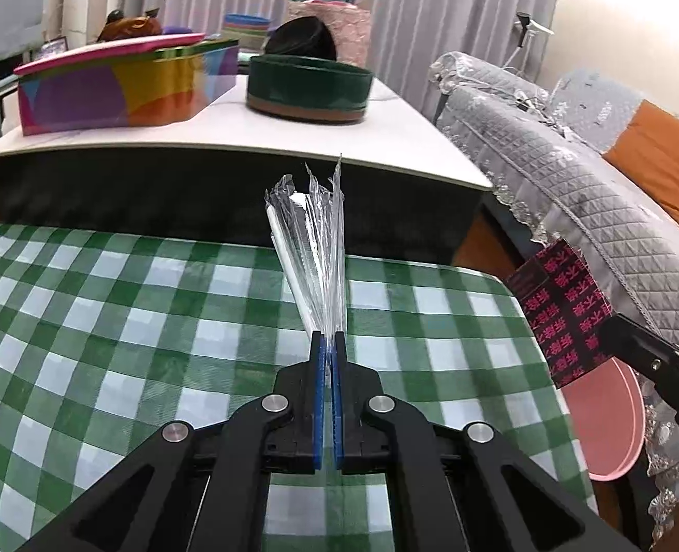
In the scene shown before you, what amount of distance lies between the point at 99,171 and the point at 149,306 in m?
0.139

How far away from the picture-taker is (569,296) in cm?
14.7

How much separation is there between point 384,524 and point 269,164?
0.264 meters

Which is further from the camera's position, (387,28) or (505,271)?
(387,28)

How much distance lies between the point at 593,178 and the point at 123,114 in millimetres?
919

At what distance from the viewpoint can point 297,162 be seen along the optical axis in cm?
23.9

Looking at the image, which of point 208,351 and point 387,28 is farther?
point 387,28

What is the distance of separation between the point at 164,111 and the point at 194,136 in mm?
53

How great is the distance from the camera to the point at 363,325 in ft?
0.819

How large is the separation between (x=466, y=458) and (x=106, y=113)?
355 mm

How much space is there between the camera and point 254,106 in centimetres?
29.3

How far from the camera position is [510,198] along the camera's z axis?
91.6cm

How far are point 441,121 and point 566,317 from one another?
157.7 centimetres

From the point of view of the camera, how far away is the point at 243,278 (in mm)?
259

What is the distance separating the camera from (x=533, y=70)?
5.221 feet

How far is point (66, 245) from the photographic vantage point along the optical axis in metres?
0.234

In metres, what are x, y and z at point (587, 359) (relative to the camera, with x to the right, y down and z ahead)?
(0.131, 0.046, 0.127)

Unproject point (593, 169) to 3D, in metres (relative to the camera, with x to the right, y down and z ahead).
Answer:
(0.684, -0.273, 0.613)

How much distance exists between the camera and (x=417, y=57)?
1594 mm

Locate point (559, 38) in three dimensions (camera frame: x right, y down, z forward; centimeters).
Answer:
(152.4, -157.6, 130.5)

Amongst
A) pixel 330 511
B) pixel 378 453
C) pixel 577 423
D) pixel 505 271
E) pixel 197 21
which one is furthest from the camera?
pixel 197 21

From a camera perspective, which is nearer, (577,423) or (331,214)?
(331,214)

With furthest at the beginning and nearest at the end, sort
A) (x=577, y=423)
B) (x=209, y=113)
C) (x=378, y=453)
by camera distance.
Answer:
(x=577, y=423)
(x=209, y=113)
(x=378, y=453)
